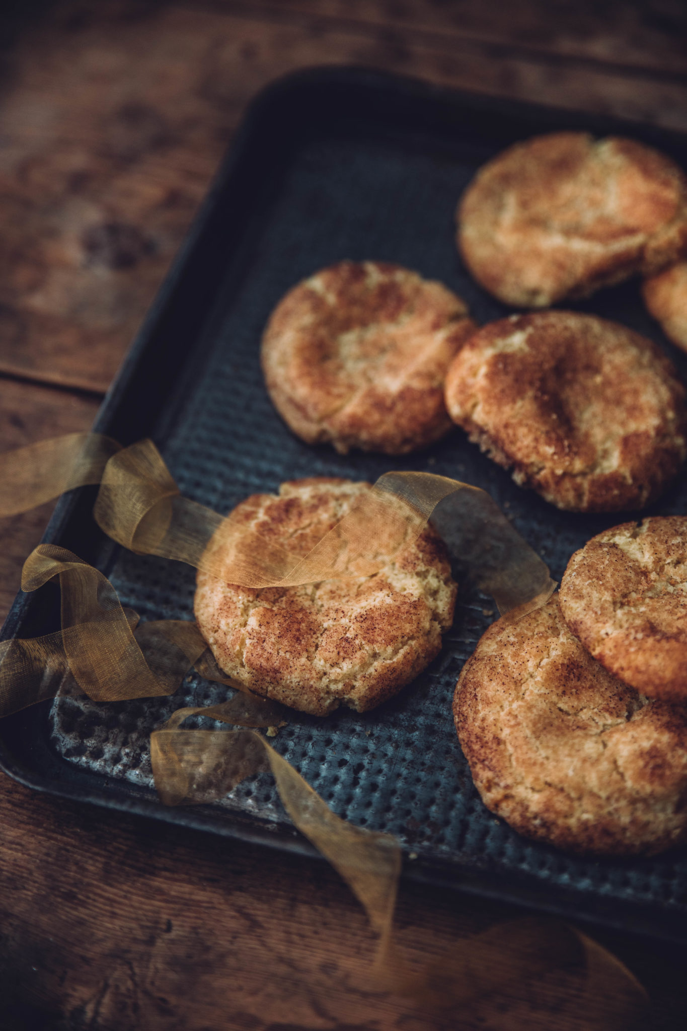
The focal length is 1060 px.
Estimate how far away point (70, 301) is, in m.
0.43
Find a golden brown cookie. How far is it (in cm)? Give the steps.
Pixel: (326, 613)
Edge pixels: (195, 601), (452, 617)
Size in pixels = √((452 − 195)² + (617 − 601)²) = 257 px
True size ≈ 8.0 cm
Distance from the camera = focal length × true size ÷ size in pixels = 1060 × 8.0 ÷ 257 = 33.0 cm
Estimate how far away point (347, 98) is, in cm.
44.2
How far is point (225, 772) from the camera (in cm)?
31.8
